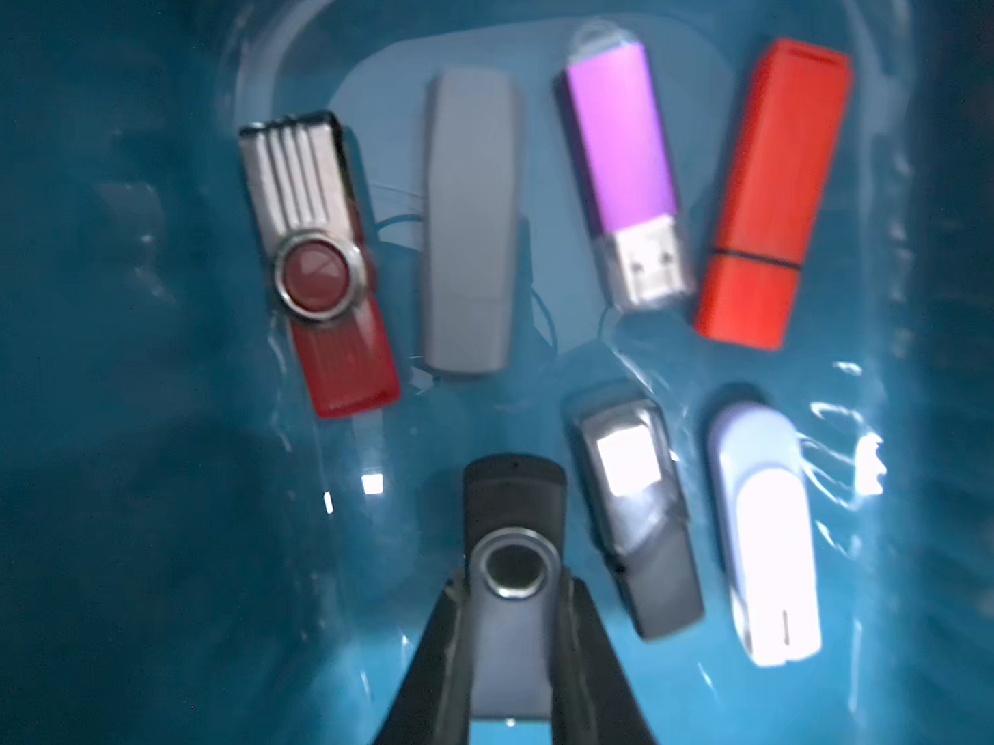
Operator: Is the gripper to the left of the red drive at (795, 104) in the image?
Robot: Yep.
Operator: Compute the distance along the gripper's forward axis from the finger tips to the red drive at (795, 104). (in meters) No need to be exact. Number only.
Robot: 0.03
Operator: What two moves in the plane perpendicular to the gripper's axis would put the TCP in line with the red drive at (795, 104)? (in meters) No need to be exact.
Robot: 0.05 right, 0.09 up
